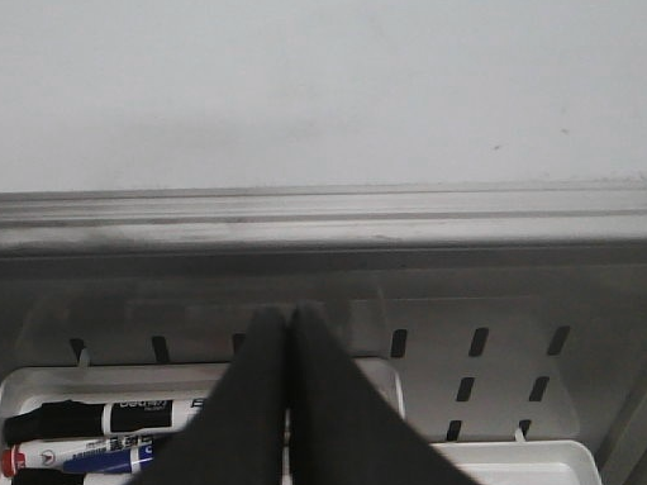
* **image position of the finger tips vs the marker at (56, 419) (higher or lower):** higher
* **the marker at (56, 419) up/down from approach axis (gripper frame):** down 142 millimeters
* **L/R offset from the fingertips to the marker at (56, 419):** left 112 millimeters
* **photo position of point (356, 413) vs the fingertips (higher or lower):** lower
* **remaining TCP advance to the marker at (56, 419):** 146 millimeters
